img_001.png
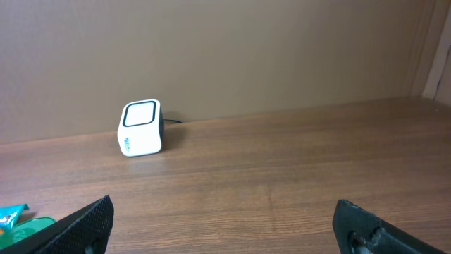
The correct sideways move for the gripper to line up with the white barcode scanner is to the left.
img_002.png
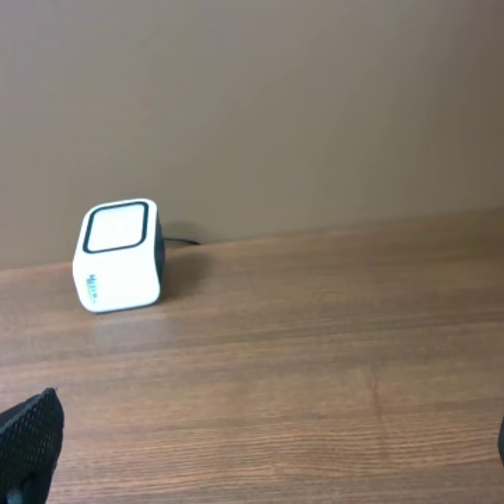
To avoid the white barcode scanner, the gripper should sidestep right.
